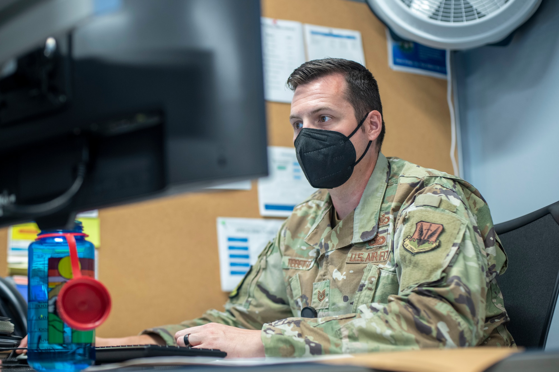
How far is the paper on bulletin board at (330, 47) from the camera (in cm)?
434.2
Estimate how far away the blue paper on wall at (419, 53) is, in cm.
445.0
